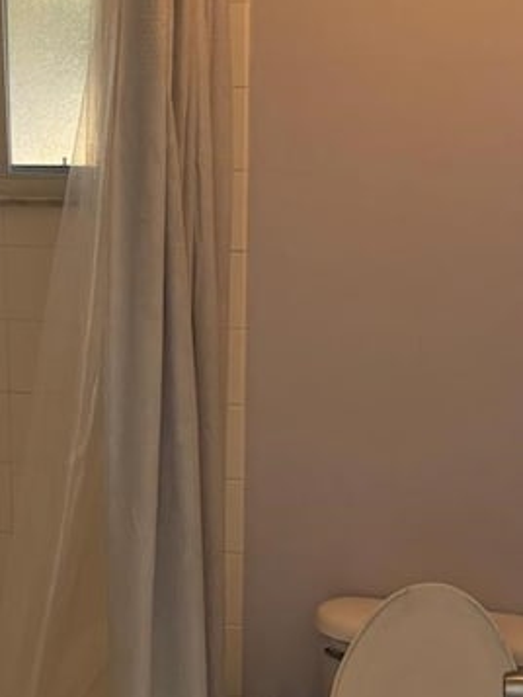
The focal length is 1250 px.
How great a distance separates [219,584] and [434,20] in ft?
3.54

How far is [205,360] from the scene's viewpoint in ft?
6.97

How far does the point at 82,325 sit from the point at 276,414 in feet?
1.86

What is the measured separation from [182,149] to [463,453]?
2.63ft

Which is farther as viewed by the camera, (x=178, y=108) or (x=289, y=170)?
(x=289, y=170)

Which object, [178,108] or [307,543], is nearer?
[178,108]

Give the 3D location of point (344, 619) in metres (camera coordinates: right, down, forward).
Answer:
(0.16, 0.51, 2.34)

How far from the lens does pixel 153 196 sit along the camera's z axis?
6.34 feet

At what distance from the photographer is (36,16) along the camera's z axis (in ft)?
8.28

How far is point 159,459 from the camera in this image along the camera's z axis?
2.02 metres

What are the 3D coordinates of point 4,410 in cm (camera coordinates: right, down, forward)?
(-53, 13, 255)

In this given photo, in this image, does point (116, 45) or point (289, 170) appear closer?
point (116, 45)

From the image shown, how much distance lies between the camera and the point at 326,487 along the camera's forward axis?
243cm

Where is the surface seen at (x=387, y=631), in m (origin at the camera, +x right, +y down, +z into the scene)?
(0.22, 0.50, 2.19)

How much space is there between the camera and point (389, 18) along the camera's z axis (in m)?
2.29

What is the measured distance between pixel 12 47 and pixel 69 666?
124 centimetres

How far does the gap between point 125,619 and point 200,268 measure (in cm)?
60

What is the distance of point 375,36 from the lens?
2299mm

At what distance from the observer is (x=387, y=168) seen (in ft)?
7.64

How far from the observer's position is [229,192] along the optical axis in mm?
2334

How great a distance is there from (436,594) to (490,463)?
0.31m
